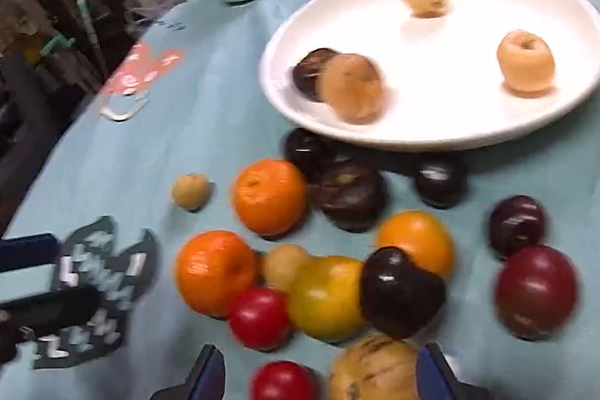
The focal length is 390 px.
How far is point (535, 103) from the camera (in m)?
0.201
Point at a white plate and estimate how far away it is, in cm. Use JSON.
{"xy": [446, 93], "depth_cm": 23.4}
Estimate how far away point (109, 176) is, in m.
0.335
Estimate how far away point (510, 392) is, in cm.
14.9
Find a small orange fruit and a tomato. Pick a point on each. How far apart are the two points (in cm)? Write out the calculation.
Small orange fruit: at (216, 266), depth ≈ 19.2 cm
Tomato: at (283, 390), depth ≈ 16.2 cm
Offset in the image plane ≈ 6.4 cm
Depth offset = 19.2 − 16.2 = 3.0 cm
Straight-line distance = √(offset in the image plane² + depth offset²) = √(6.4² + 3.0²) = 7.1 cm
